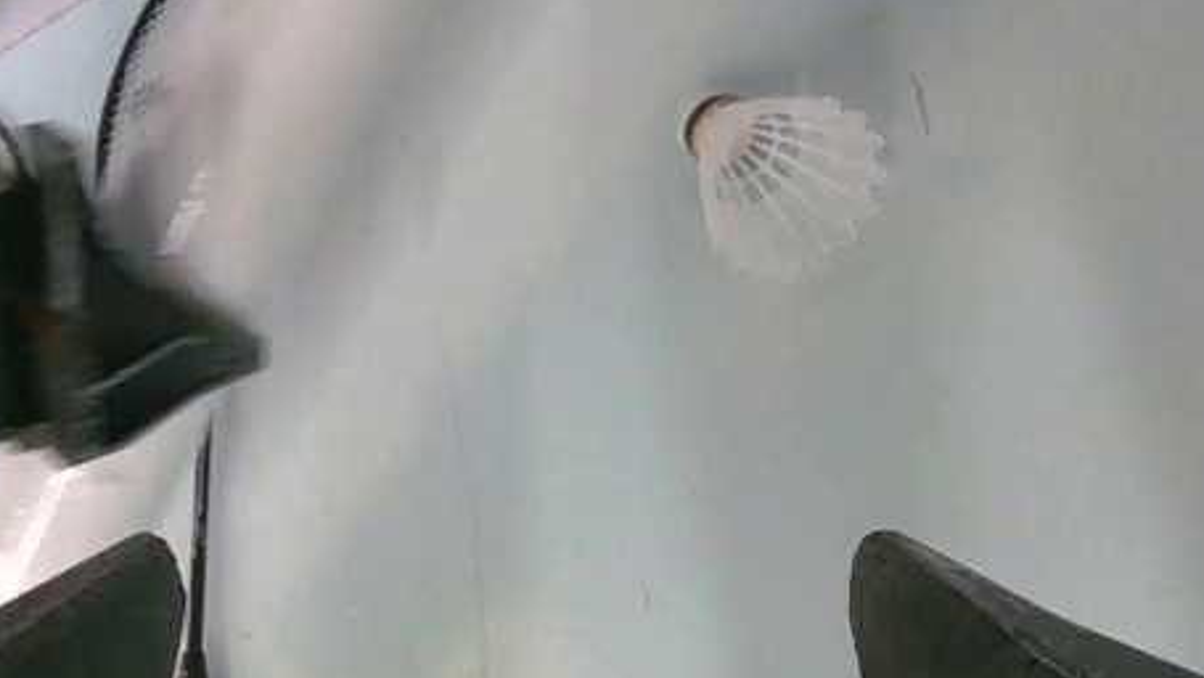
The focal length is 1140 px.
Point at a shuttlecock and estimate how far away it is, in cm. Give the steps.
Location: (781, 146)
Opposite edges: (702, 188), (874, 188)
Size in pixels = 874 − 702 = 172 px
Physical size ≈ 6.3 cm
Distance from the camera = focal length × physical size ÷ size in pixels = 1140 × 6.3 ÷ 172 = 41.8 cm
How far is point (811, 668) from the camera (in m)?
0.347
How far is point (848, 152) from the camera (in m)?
0.399
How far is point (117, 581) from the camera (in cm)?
12.7
